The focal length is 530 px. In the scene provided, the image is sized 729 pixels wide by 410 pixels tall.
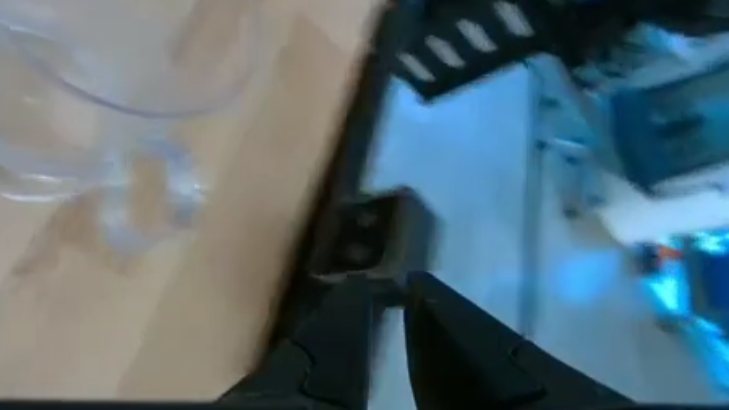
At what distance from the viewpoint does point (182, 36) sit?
0.231m

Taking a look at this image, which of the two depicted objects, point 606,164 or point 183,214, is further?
point 606,164

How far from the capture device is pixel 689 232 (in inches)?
102.57

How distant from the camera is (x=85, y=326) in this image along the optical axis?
170mm

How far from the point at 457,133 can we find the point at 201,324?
5.985 feet

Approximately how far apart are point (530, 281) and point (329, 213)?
6.469 ft

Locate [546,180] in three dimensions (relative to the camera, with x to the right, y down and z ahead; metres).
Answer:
(0.833, -0.112, 2.482)

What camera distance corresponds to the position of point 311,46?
0.993 ft

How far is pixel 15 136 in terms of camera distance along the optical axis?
6.57 inches

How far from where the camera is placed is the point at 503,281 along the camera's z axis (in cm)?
192.3

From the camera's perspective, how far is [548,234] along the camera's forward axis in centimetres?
234.3

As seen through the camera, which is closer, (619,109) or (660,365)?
(619,109)

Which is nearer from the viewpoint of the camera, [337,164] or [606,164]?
[337,164]

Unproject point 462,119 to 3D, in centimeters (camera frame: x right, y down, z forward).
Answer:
(36.4, -32.4, 201.3)

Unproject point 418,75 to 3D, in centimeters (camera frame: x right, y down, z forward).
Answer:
(6.6, -16.2, 66.1)

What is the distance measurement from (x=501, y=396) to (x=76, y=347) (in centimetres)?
15.7

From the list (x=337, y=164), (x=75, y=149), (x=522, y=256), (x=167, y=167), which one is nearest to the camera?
(x=75, y=149)

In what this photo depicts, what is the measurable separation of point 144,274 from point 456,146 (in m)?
1.792

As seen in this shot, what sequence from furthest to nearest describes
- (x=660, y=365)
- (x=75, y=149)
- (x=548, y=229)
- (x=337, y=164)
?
(x=660, y=365), (x=548, y=229), (x=337, y=164), (x=75, y=149)

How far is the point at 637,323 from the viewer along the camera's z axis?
2933mm

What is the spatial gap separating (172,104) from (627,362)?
9.655 feet

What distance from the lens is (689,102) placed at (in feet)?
7.900

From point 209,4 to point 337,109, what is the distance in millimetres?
93
